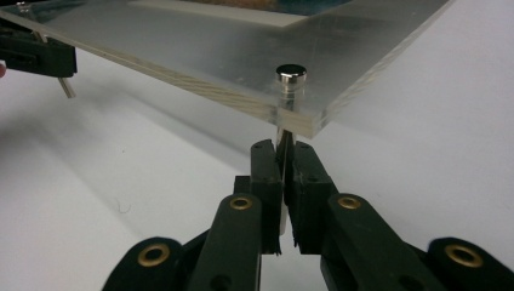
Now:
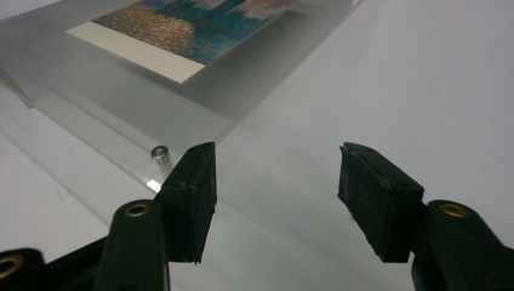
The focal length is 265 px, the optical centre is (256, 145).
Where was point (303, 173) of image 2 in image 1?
[418, 194]
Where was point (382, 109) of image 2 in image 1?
[509, 117]
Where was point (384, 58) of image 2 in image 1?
[495, 60]
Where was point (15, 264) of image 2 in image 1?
on the gripper
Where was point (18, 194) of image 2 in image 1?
[78, 208]
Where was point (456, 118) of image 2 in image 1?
out of view
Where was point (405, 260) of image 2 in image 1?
on the gripper
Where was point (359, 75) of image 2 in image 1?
[465, 80]
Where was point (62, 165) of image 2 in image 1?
[124, 178]
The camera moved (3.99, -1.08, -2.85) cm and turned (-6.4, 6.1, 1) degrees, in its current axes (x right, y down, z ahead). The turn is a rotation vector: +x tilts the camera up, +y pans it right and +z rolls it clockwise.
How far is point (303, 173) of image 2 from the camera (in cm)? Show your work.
Same point in image 1: (418, 194)
Lens distortion: small
Corrected for the turn = (418, 194) rotated by (6.4, -6.1, -1) degrees = (380, 160)
Parallax in x = 380 − 303 = 77 px
Pixels from centre = 380 − 256 = 124 px
Depth = (focal length × move right − pixels from centre × move ahead) / parallax = (265 × 3.99 − 124 × (-2.85)) / 77 = (1057.35 − (-353.4)) / 77 = 1410.75 / 77 = 18.3 cm
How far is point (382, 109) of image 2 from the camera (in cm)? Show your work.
Same point in image 1: (509, 117)
Lens distortion: small
Corrected for the turn = (509, 117) rotated by (6.4, -6.1, -1) degrees = (463, 87)
Parallax in x = 463 − 382 = 81 px
Pixels from centre = 463 − 256 = 207 px
Depth = (focal length × move right − pixels from centre × move ahead) / parallax = (265 × 3.99 − 207 × (-2.85)) / 81 = (1057.35 − (-589.95)) / 81 = 1647.3 / 81 = 20.3 cm
